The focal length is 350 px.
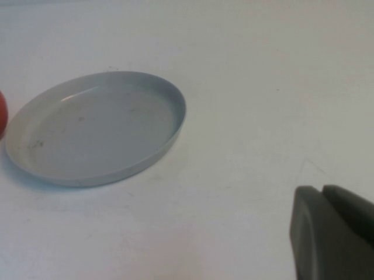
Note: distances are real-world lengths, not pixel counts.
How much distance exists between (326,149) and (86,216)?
0.704ft

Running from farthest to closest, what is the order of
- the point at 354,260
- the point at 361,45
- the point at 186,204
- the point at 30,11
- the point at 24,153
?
the point at 30,11, the point at 361,45, the point at 24,153, the point at 186,204, the point at 354,260

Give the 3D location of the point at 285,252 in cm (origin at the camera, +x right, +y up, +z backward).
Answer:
(7.1, -7.5, -24.3)

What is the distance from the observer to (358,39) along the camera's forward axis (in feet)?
1.551

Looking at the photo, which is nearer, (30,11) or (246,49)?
(246,49)

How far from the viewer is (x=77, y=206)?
0.939 ft

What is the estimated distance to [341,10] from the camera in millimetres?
548

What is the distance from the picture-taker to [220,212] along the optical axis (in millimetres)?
273

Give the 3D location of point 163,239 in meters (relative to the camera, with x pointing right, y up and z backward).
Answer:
(-0.014, -0.070, -0.257)

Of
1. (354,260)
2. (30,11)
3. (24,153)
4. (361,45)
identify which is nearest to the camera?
(354,260)

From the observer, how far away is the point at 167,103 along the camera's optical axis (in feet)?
1.245

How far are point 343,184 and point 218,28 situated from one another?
327 millimetres

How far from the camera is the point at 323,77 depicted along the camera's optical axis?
1.333 feet

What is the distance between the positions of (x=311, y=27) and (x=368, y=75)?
13.9 centimetres

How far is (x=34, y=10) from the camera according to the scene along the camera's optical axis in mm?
630

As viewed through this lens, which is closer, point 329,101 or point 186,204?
point 186,204

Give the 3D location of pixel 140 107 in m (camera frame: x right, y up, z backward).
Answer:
(-0.046, 0.040, -0.381)

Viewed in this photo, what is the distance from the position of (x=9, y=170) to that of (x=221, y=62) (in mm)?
274

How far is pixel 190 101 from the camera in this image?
0.388m

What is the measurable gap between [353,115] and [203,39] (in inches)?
9.43

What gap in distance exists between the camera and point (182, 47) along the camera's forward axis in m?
0.490

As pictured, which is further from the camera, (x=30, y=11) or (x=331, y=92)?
(x=30, y=11)

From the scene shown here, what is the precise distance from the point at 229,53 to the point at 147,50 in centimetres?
11.3
